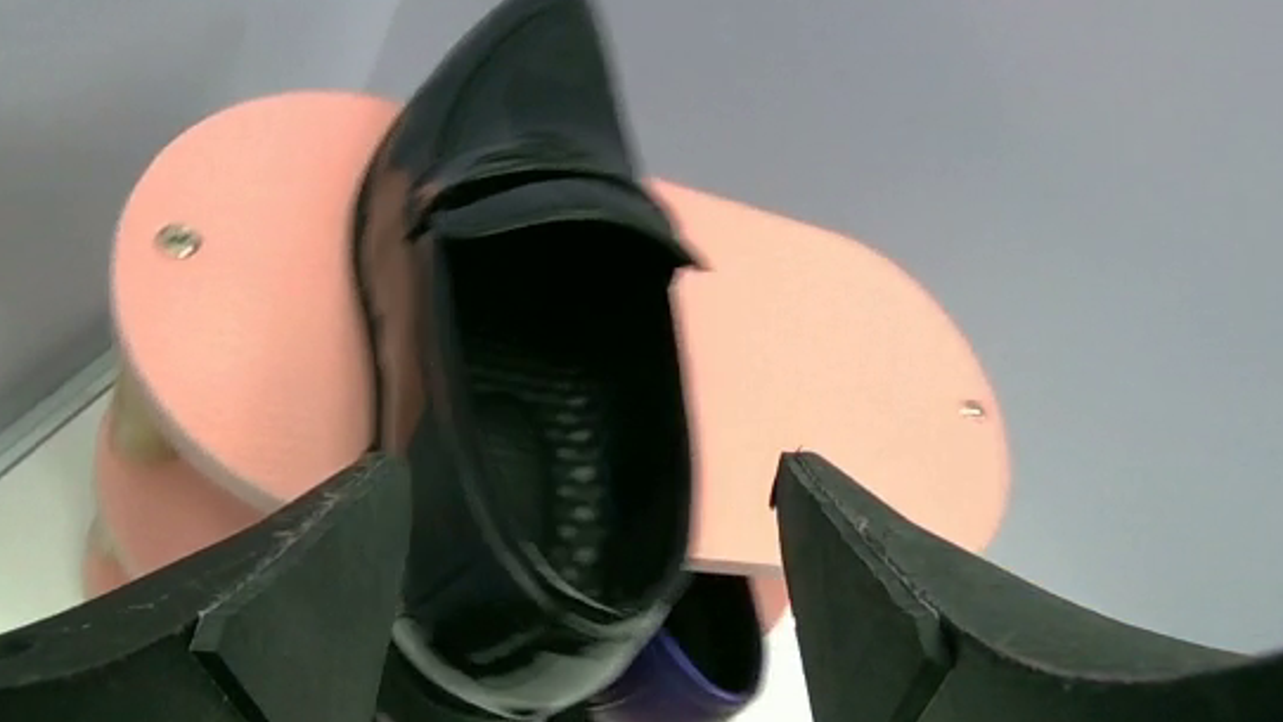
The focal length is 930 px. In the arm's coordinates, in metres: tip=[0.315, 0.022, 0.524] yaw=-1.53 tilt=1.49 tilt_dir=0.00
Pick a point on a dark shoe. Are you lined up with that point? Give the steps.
Dark shoe: pixel (694, 678)
Going straight down, the gripper lands at: (347, 689)
Gap right in the image ≈ 0.159 m
Gap up in the image ≈ 0.040 m
Image right, in the arm's axes = (cos(yaw), sin(yaw)) = (cos(-1.53), sin(-1.53)) = (0.041, -0.999)
Image up, in the arm's axes = (-sin(yaw), cos(yaw)) = (0.999, 0.041)
Move = gap right · image right + gap up · image up = 0.159 · (0.041, -0.999) + 0.040 · (0.999, 0.041) = (0.046, -0.157) m
Target = tip + move = (0.315, 0.022) + (0.046, -0.157) = (0.361, -0.135) m
Distance to move = √(0.046² + (-0.157)²) = 0.164 m
Lined up (within 0.02 m)? 0.164 ≥ 0.02, so no
